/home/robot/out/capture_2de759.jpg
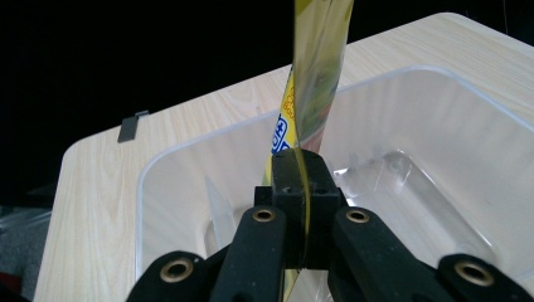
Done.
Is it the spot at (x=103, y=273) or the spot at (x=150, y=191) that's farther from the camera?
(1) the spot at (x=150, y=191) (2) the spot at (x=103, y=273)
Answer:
(2)
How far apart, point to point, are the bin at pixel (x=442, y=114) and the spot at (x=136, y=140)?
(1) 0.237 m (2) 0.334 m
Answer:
(2)
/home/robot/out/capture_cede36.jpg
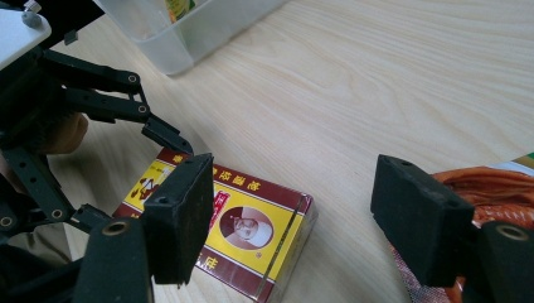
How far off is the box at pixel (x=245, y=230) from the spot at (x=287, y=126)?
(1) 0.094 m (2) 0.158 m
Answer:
(1)
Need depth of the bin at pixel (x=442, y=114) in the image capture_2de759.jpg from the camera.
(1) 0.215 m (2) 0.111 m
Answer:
(1)
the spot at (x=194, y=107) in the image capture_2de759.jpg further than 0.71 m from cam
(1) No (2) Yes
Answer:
(1)
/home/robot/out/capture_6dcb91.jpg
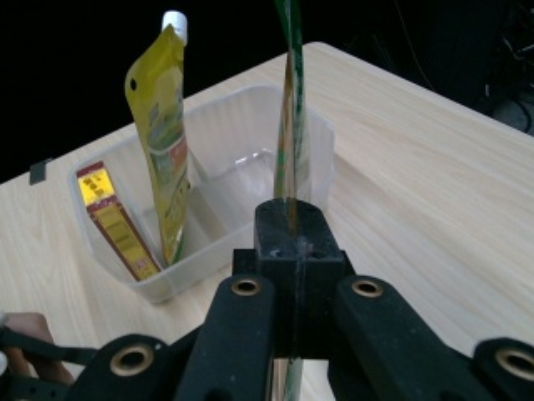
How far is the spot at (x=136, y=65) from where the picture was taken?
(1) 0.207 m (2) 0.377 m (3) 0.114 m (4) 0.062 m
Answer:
(1)
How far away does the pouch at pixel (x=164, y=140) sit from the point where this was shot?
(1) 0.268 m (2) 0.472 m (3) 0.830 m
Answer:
(1)
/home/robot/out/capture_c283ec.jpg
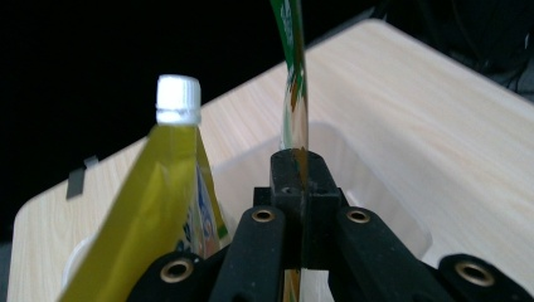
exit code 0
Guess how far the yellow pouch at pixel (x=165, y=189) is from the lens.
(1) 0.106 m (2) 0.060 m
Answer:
(1)
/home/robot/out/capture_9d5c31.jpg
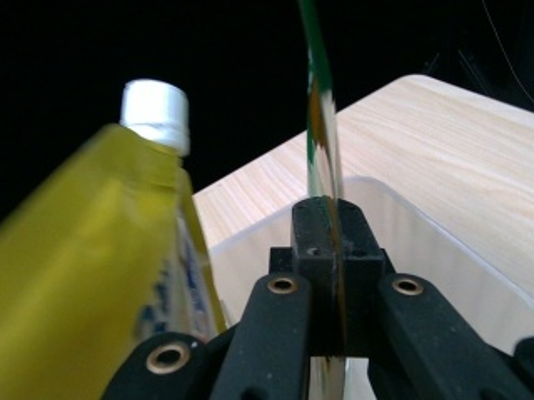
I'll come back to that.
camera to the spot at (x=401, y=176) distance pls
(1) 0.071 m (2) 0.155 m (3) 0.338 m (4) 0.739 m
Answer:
(3)
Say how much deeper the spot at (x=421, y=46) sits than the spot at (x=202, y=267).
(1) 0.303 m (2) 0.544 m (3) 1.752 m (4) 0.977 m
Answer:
(4)
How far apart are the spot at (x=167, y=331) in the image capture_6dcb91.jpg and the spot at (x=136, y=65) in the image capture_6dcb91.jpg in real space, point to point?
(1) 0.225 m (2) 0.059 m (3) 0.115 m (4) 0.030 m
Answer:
(1)
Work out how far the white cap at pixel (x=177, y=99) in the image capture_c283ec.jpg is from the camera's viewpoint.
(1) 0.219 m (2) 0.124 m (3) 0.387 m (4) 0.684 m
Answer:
(2)
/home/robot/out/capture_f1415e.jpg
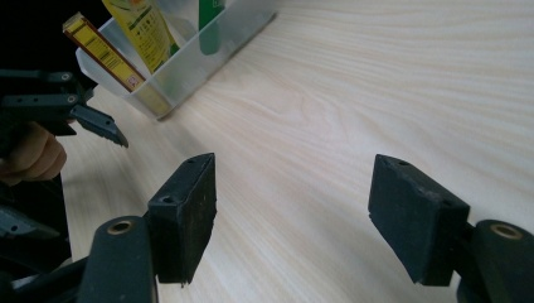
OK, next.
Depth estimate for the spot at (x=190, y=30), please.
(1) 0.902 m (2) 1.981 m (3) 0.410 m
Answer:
(3)
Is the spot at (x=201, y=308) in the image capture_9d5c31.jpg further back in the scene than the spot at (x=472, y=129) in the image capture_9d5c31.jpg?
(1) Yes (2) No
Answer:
(2)
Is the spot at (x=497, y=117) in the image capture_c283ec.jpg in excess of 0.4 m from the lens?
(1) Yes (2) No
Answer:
(2)
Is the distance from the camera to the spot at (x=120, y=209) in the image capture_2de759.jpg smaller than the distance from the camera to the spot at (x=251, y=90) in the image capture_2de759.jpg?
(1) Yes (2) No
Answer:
(1)
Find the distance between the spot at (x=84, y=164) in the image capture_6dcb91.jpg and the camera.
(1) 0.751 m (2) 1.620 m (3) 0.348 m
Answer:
(3)
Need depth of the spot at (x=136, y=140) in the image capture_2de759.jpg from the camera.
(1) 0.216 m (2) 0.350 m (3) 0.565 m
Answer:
(2)
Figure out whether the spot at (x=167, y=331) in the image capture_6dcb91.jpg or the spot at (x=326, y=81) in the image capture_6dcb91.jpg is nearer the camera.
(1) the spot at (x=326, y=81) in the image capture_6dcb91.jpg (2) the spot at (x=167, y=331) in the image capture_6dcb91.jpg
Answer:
(2)
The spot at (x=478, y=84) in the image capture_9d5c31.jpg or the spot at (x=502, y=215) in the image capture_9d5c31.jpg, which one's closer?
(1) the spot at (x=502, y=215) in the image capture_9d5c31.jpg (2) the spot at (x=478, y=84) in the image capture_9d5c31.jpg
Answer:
(1)
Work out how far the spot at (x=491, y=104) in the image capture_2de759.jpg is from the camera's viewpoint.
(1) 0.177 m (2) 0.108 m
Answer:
(1)
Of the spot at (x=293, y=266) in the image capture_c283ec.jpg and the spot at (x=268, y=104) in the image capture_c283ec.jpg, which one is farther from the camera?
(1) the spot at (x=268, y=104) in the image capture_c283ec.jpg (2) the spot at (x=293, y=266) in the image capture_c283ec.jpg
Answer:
(1)
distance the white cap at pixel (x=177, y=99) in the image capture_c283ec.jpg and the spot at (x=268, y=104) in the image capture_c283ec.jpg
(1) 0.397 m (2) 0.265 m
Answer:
(2)
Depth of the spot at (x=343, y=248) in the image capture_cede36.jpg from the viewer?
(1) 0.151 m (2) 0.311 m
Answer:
(1)
